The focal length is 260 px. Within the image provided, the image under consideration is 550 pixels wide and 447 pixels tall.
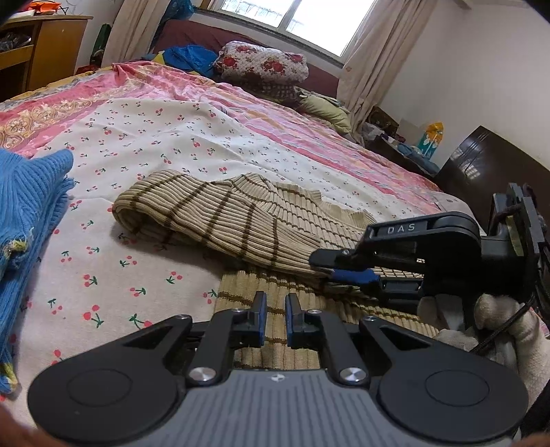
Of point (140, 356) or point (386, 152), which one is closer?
point (140, 356)

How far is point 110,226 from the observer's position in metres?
0.196

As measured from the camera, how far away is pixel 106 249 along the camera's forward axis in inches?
6.97

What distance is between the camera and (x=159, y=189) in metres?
0.195

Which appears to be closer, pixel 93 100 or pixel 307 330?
pixel 307 330

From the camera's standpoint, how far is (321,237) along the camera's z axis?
1.092 feet

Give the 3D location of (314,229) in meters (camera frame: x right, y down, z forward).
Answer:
(0.048, -0.013, 0.336)

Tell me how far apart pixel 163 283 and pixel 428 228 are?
191 millimetres

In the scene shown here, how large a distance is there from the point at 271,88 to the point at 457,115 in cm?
144.1

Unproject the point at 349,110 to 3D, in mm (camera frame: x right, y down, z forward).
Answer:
(607, -1094, 1922)

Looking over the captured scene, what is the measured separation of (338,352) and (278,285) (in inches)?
5.98

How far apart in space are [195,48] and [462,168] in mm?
2029

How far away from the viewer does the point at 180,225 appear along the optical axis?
0.621ft

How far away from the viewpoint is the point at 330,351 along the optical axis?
0.071m

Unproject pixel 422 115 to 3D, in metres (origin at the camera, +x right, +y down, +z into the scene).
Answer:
(1.287, -1.096, 1.817)

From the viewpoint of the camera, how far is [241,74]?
1334mm

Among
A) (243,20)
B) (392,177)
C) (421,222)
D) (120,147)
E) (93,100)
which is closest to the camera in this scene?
(421,222)

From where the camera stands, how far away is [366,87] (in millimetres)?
1837

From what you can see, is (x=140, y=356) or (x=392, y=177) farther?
(x=392, y=177)

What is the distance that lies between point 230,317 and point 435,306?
14.7cm

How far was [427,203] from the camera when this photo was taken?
0.968 m

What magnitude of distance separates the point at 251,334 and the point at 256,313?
0.042 ft

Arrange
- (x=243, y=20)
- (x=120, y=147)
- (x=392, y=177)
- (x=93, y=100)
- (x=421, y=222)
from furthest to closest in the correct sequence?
(x=243, y=20), (x=392, y=177), (x=93, y=100), (x=120, y=147), (x=421, y=222)
